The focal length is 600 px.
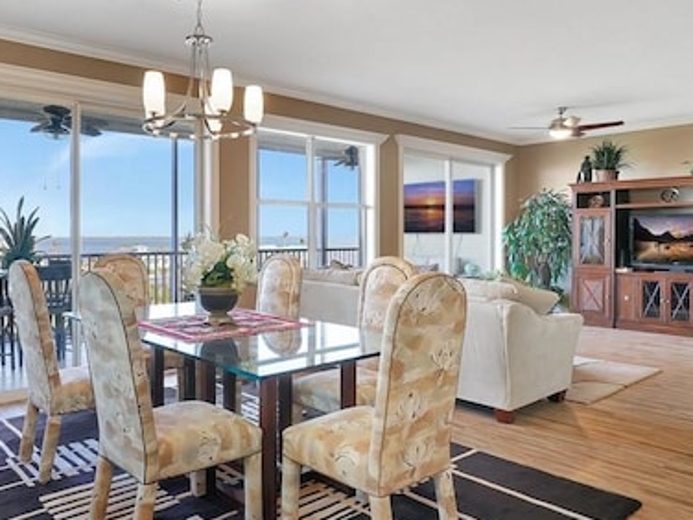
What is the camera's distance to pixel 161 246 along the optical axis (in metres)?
5.15

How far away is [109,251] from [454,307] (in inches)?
139

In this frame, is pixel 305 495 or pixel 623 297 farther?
pixel 623 297

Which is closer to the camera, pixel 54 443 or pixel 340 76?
pixel 54 443

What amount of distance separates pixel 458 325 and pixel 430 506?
102 centimetres

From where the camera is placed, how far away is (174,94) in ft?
16.2

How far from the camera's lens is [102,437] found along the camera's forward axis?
2.25 m

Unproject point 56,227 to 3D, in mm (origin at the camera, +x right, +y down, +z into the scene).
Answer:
(-2195, -244, 4407)

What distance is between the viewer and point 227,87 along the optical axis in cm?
287

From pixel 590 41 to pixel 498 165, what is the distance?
445 cm

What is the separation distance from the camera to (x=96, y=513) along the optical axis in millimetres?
2286

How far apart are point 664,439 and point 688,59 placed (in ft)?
10.3

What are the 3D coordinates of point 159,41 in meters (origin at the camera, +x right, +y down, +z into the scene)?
(-1.37, -1.60, 4.30)

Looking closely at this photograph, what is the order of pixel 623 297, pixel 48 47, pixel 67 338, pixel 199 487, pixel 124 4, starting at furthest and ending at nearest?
1. pixel 623 297
2. pixel 67 338
3. pixel 48 47
4. pixel 124 4
5. pixel 199 487

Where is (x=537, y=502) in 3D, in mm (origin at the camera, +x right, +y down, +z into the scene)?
(840, 1073, 2703)

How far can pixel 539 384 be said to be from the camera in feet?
13.2

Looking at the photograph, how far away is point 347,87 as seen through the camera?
5.79m

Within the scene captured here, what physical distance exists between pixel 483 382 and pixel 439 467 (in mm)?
1808

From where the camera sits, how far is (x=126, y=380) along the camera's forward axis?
6.65 feet

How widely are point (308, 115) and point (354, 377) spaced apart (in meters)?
3.87

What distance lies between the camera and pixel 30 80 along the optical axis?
4.09 metres

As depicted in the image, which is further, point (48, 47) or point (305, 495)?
point (48, 47)

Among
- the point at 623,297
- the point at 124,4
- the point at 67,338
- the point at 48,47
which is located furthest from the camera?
the point at 623,297
